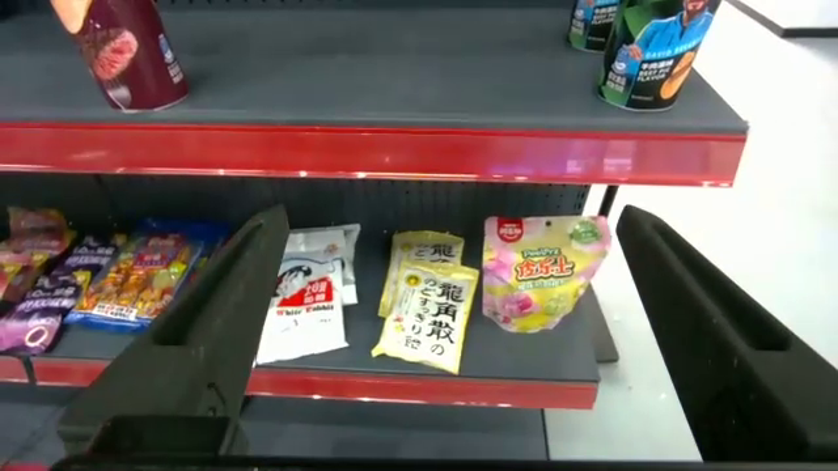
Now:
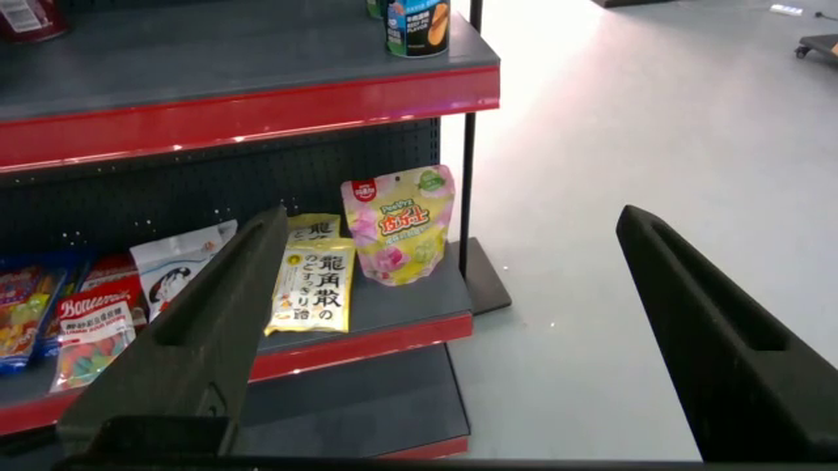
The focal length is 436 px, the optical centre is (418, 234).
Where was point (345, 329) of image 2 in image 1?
[455, 369]
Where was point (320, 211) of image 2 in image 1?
[443, 231]
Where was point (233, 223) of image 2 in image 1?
[357, 226]
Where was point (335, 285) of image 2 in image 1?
[452, 319]
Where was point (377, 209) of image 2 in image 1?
[518, 252]
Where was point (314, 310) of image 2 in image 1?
[426, 342]
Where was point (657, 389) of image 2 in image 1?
out of view
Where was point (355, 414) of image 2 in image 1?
[434, 442]
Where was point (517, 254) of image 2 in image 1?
[633, 306]
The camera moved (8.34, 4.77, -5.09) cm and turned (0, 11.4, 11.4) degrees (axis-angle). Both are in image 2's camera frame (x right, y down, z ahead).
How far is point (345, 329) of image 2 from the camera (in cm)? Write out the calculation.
Match in image 1: (455, 369)
Lens distortion: small
Corrected for the turn = (455, 369) rotated by (0, -11.4, -11.4) degrees = (395, 367)
Shift in x = 395 − 345 = 50 px
Pixels from centre = 395 − 418 = -23 px
Depth = (focal length × move right − pixels from centre × move ahead) / shift = (436 × 8.34 − (-23) × (-5.09)) / 50 = (3636.24 − 117.07) / 50 = 3519.17 / 50 = 70.4 cm
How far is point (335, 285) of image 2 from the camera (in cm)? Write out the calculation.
Match in image 1: (452, 319)
Lens distortion: small
Corrected for the turn = (452, 319) rotated by (0, -11.4, -11.4) degrees = (382, 319)
Shift in x = 382 − 335 = 47 px
Pixels from centre = 382 − 418 = -36 px
Depth = (focal length × move right − pixels from centre × move ahead) / shift = (436 × 8.34 − (-36) × (-5.09)) / 47 = (3636.24 − 183.24) / 47 = 3453 / 47 = 73.5 cm
